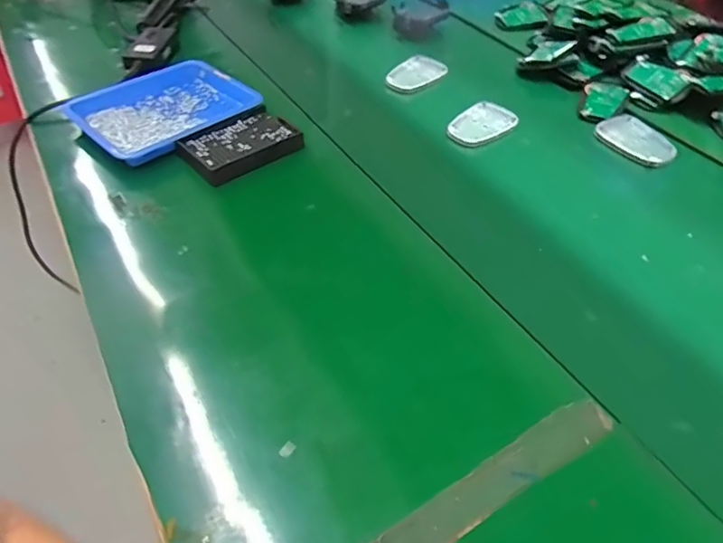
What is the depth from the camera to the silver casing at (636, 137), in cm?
68.2
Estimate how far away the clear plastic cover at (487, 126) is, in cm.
70.9
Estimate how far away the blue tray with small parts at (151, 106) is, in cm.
68.5
